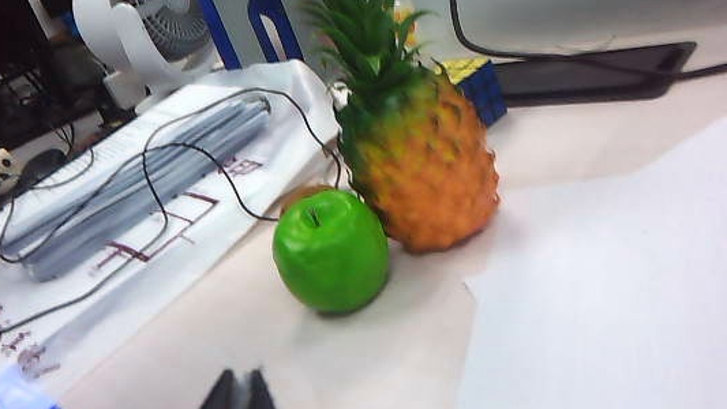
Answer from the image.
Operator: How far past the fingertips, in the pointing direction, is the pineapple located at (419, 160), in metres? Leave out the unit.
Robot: 0.279
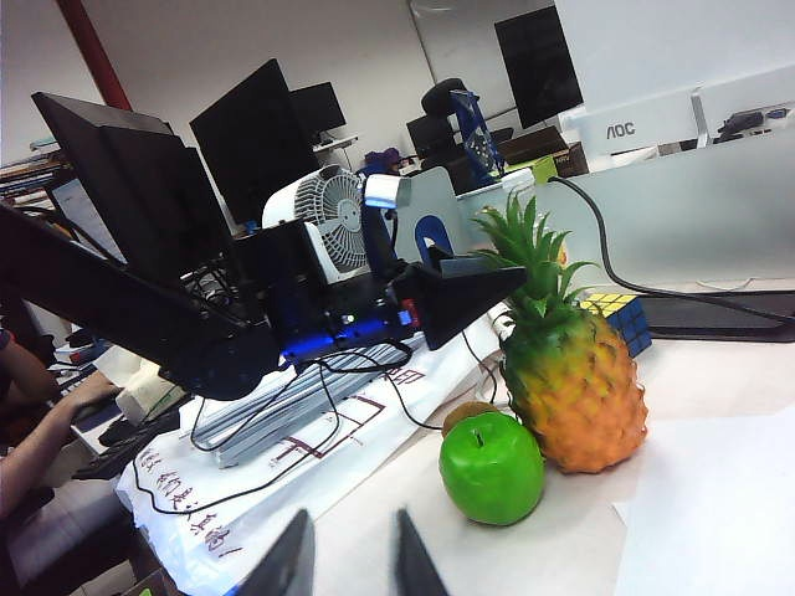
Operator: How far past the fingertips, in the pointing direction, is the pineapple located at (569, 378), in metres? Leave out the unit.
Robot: 0.263
